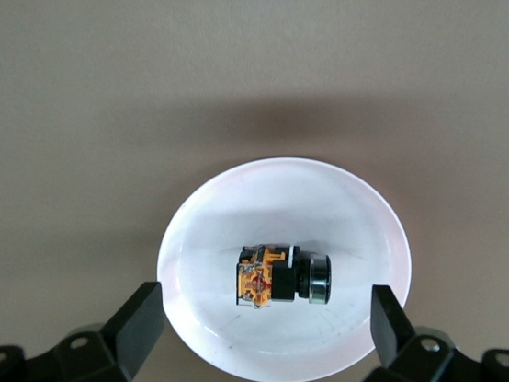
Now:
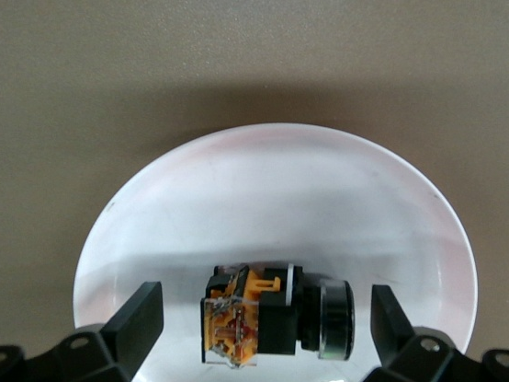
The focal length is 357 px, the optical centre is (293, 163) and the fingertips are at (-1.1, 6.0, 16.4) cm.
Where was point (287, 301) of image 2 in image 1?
[289, 265]
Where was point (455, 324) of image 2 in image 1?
[400, 284]
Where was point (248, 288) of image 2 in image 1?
[265, 258]
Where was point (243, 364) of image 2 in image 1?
[261, 306]
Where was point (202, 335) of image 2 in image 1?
[237, 286]
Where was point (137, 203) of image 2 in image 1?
[195, 206]
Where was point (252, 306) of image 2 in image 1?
[268, 268]
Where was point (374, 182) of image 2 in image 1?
[345, 192]
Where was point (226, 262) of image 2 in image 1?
[250, 243]
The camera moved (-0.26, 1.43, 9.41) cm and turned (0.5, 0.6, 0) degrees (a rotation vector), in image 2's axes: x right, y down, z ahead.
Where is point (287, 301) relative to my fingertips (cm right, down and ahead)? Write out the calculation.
In image 1: (289, 265)
Lens distortion: small
Without the rotation = (289, 265) rotated by (-0.5, -0.6, 0) degrees = (285, 268)
Shift in y = 268 − 301 = -33 px
Pixels from centre = 268 − 163 = 105 px
Depth = (focal length × move down − pixels from centre × move ahead) / shift = (357 × 1.43 − 105 × 9.41) / (-33) = (510.51 − 988.05) / (-33) = -477.54 / (-33) = 14.5 cm
Right of the camera = (x − centre x) × depth / focal length = (287 − 293) × 14.5 / 357 = -0.2 cm
Down from the camera = (y − centre y) × depth / focal length = (301 − 163) × 14.5 / 357 = 5.6 cm
From the fingertips = (right, down, depth) − fingertips = (-0.2, 5.6, 14.5) − (-1.1, 6.0, 16.4) = (0.9, -0.4, -1.9) cm
Between the fingers? yes
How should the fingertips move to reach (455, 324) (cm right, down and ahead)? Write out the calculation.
In image 1: (400, 284)
Lens distortion: small
Without the rotation = (400, 284) rotated by (-0.5, -0.6, 0) degrees = (396, 287)
Shift in x = 396 − 455 = -59 px
Pixels from centre = 396 − 293 = 103 px
Depth = (focal length × move right − pixels from centre × move ahead) / shift = (357 × (-0.26) − 103 × 9.41) / (-59) = (-92.82 − 969.23) / (-59) = -1062.05 / (-59) = 18.0 cm
Right of the camera ≈ 8.3 cm
Down from the camera ≈ 8.2 cm
From the fingertips = (right, down, depth) − fingertips = (8.3, 8.2, 18.0) − (-1.1, 6.0, 16.4) = (9.4, 2.2, 1.6) cm
Between the fingers? no
